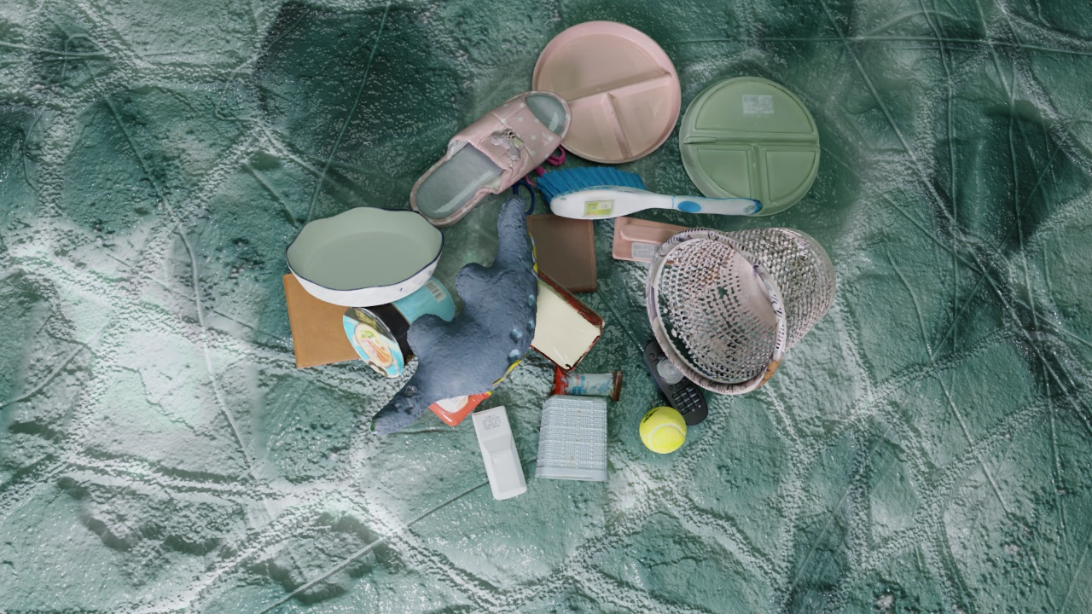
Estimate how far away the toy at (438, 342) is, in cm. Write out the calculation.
Edges: (528, 229), (372, 431)
Physical size ≈ 32.3 cm
Apparent size = √((528 - 372)² + (431 - 229)²) = 255 px
Focal length ≈ 780 px
Distance = focal length × physical size / apparent size = 780 × 32.3 / 255 = 98.8 cm
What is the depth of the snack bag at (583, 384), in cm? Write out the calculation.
Edges: (553, 379), (621, 386)
Physical size ≈ 9.7 cm
Apparent size = √((621 - 553)² + (386 - 379)²) = 68 px
Distance = focal length × physical size / apparent size = 780 × 9.7 / 68 = 111.3 cm
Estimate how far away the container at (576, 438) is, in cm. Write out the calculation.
Edges: (570, 395), (570, 479)
Physical size ≈ 11.5 cm
Apparent size = 479 - 395 = 84 px
Distance = focal length × physical size / apparent size = 780 × 11.5 / 84 = 106.8 cm
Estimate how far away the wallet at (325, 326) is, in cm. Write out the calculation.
Edges: (292, 273), (307, 367)
Physical size ≈ 13.1 cm
Apparent size = √((307 - 292)² + (367 - 273)²) = 95 px
Distance = focal length × physical size / apparent size = 780 × 13.1 / 95 = 107.6 cm
